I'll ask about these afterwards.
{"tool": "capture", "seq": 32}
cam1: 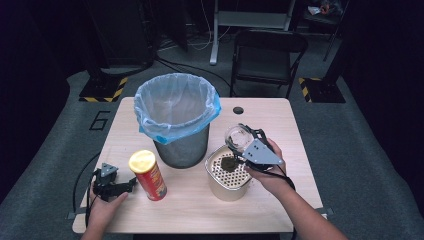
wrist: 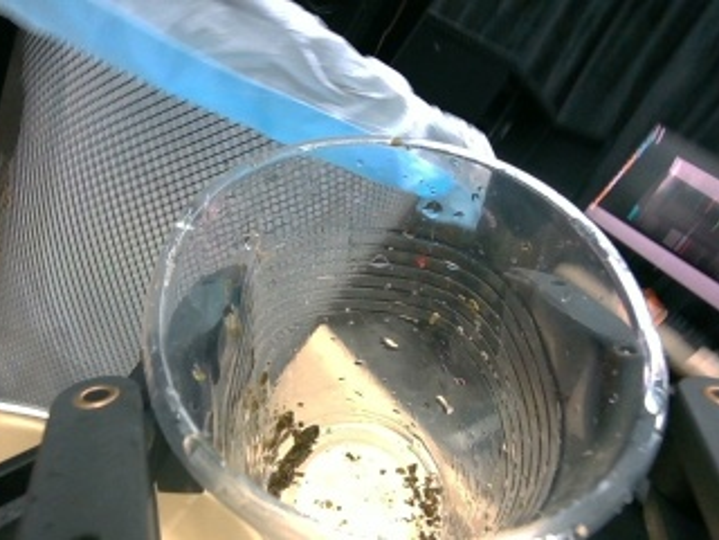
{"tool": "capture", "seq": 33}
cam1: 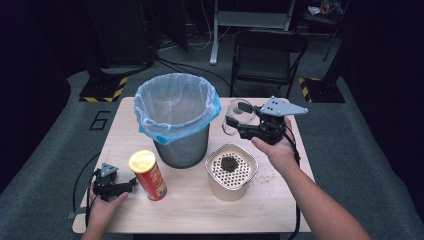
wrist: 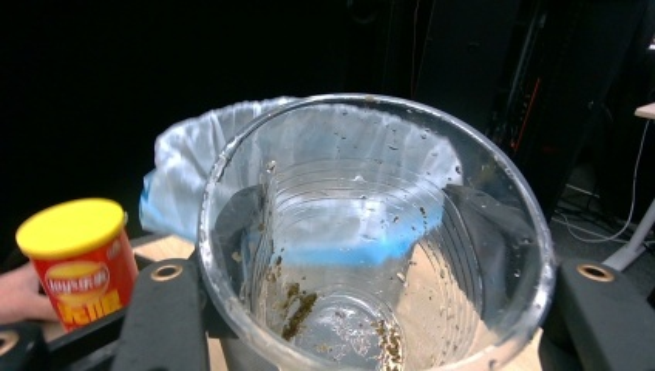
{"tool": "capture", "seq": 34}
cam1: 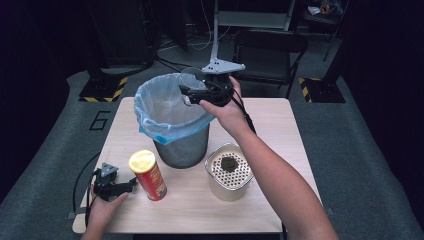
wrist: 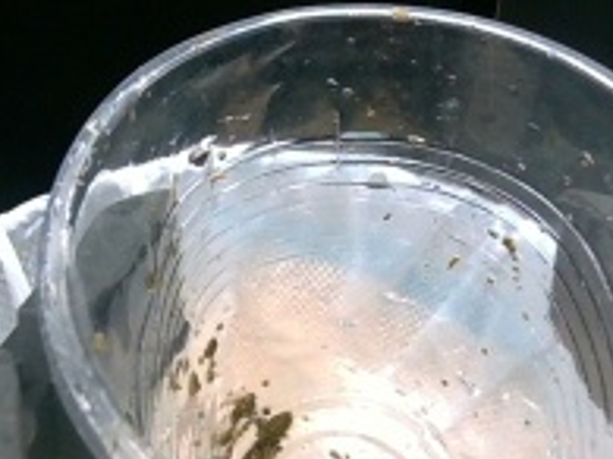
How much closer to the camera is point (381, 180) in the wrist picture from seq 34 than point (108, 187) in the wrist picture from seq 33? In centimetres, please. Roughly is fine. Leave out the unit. 88
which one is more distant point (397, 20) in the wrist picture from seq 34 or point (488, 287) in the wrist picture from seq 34 point (488, 287) in the wrist picture from seq 34
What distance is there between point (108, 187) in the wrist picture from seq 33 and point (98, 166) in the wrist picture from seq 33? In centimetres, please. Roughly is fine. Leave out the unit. 8
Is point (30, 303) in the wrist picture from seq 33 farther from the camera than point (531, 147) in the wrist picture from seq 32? No.
